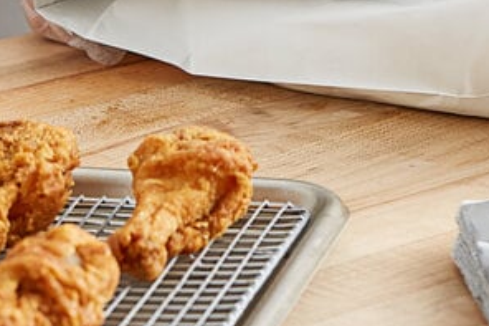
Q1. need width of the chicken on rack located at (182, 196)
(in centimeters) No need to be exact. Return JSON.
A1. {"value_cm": 5}

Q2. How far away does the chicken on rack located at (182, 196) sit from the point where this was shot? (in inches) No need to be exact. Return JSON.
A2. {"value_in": 36}

